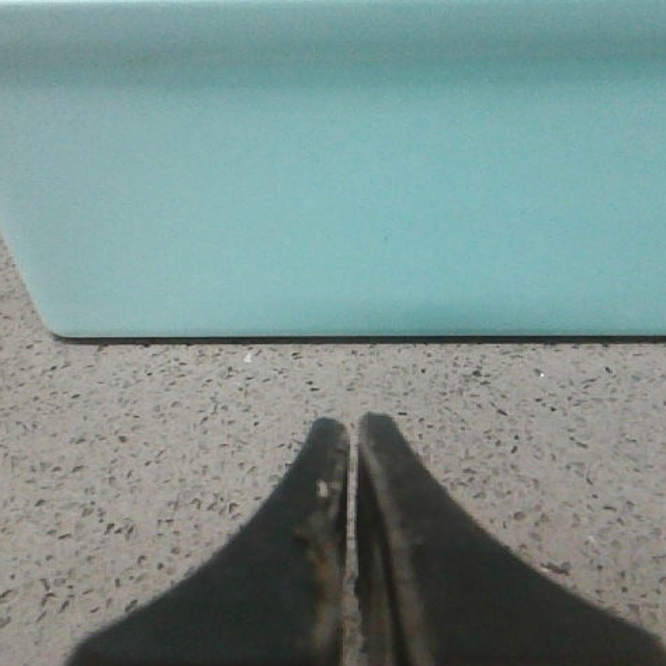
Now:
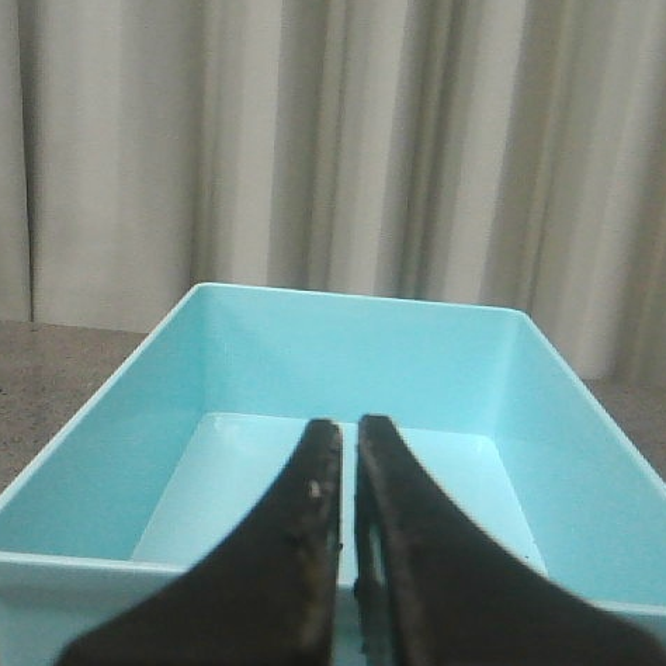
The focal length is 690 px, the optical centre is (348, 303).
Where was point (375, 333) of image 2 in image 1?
out of view
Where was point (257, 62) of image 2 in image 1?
out of view
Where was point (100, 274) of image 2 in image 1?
out of view
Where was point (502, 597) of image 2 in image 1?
on the gripper
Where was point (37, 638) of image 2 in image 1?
[3, 125]
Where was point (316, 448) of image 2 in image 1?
on the gripper
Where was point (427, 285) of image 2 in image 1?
out of view
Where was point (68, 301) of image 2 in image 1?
out of view
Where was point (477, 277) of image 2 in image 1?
out of view
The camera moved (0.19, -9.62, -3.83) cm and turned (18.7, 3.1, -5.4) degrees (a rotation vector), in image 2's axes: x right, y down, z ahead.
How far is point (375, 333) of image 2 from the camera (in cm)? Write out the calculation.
In image 1: out of view, so can't triangulate
Depth ≈ 49.9 cm
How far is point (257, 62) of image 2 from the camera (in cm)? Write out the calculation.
In image 1: out of view, so can't triangulate
Depth ≈ 62.4 cm
